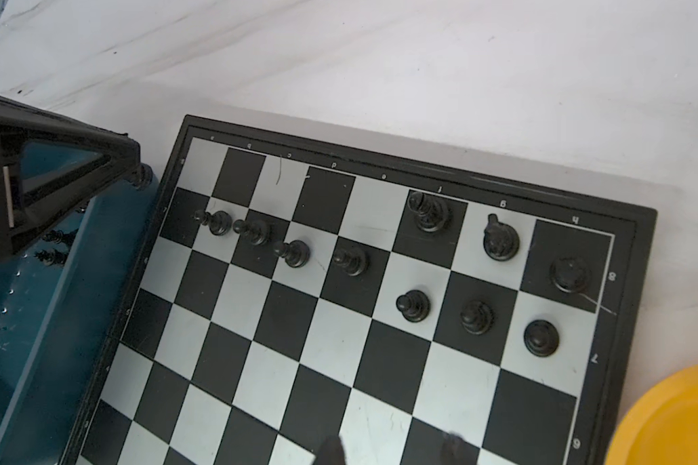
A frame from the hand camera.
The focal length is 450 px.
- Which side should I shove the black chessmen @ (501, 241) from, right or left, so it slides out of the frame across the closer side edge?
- left
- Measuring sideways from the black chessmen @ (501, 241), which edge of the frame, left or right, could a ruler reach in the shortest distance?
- right
